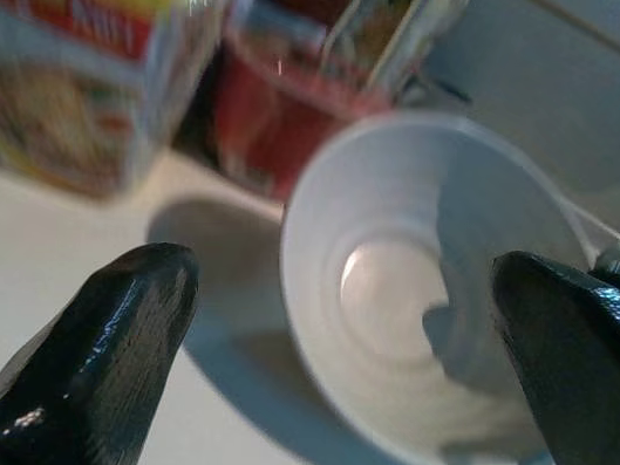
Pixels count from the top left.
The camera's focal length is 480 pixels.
**How far does pixel [490, 158] lie from the point of view of this shot in meters? No need to be exact.**
approx. 0.26 meters

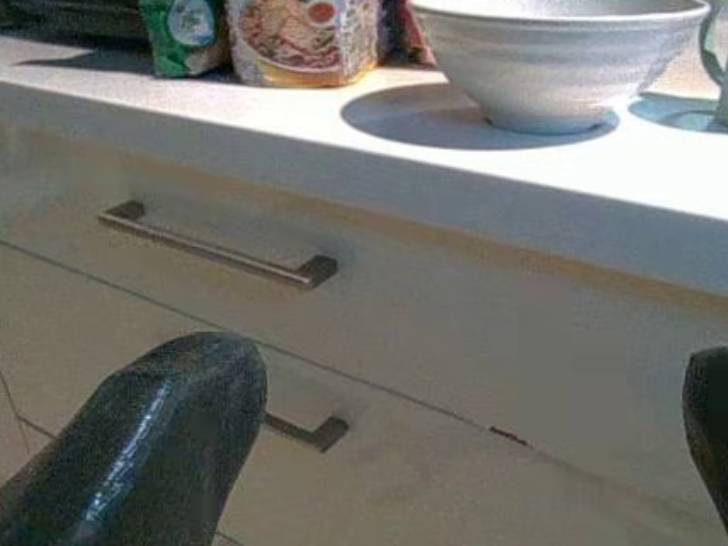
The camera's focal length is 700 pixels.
**How far does pixel [296, 431] lie from the point of view of this shot in meters? No need to be exact.**
approx. 0.49 meters

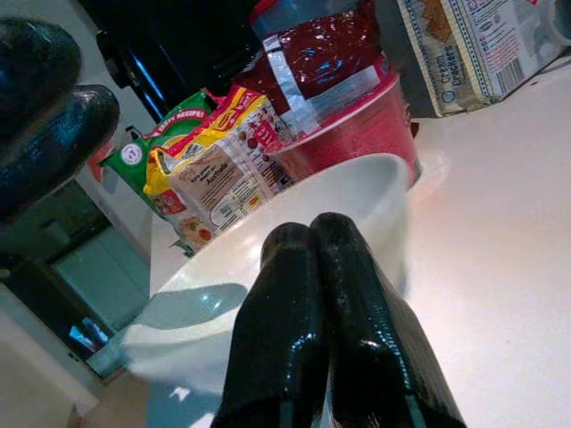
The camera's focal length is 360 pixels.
**How far does pixel [90, 139] lie from the point of view of this shot in meters? No need to be exact.**
approx. 0.10 meters

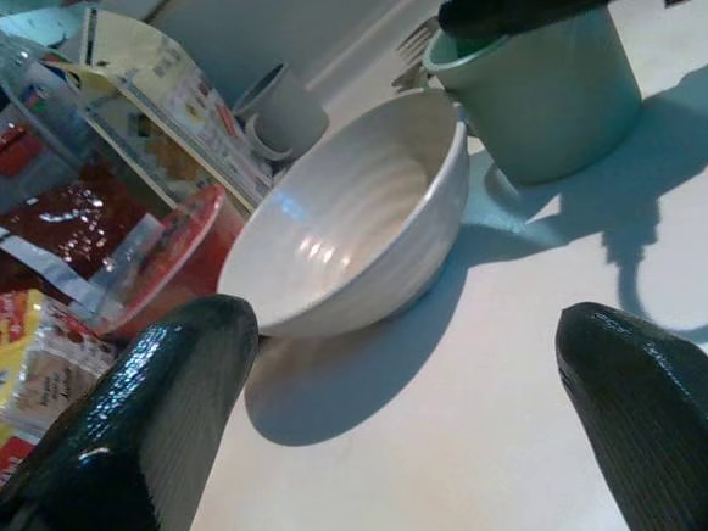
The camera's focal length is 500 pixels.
**How far does pixel [391, 144] lie from the point of view of this shot in meters? No need to be exact.**
approx. 0.31 meters

